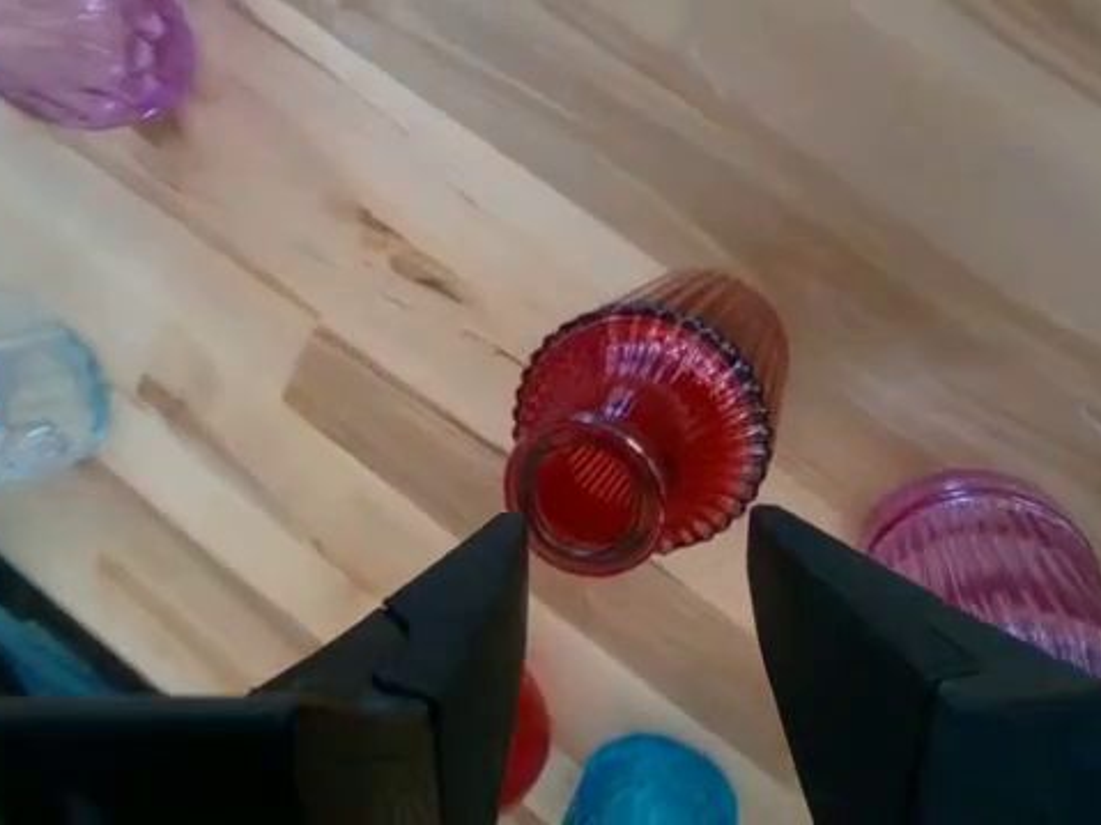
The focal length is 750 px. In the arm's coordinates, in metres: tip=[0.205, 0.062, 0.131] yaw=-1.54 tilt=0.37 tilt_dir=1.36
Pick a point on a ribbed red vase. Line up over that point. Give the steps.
Ribbed red vase: at (656, 378)
Spot straight below the gripper: (656, 519)
Gap right in the image: about -0.005 m
Gap up in the image: about 0.018 m
Image right, in the arm's axes = (cos(yaw), sin(yaw)) = (cos(-1.54), sin(-1.54)) = (0.031, -1.000)
Image up, in the arm's axes = (-sin(yaw), cos(yaw)) = (1.000, 0.031)
Move = gap right * image right + gap up * image up = -0.005 * (0.031, -1.000) + 0.018 * (1.000, 0.031) = (0.018, 0.006) m
Goal = tip + move = (0.205, 0.062) + (0.018, 0.006) = (0.223, 0.068) m
Length of the move = sqrt(0.018^2 + 0.006^2) = 0.019 m
Already lined up (within 0.02 m)? 0.019 < 0.02, so yes
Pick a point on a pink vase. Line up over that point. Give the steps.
Pink vase: at (966, 529)
Spot straight below the gripper: (656, 519)
Gap right in the image: about 0.060 m
Gap up in the image: about -0.038 m
Image right, in the arm's axes = (cos(yaw), sin(yaw)) = (cos(-1.54), sin(-1.54)) = (0.031, -1.000)
Image up, in the arm's axes = (-sin(yaw), cos(yaw)) = (1.000, 0.031)
Move = gap right * image right + gap up * image up = 0.060 * (0.031, -1.000) + (-0.038) * (1.000, 0.031) = (-0.036, -0.061) m
Goal = tip + move = (0.205, 0.062) + (-0.036, -0.061) = (0.169, 0.001) m
Length of the move = sqrt((-0.036)^2 + (-0.061)^2) = 0.071 m
Already lined up (within 0.02 m)? 0.071 >= 0.02, so no
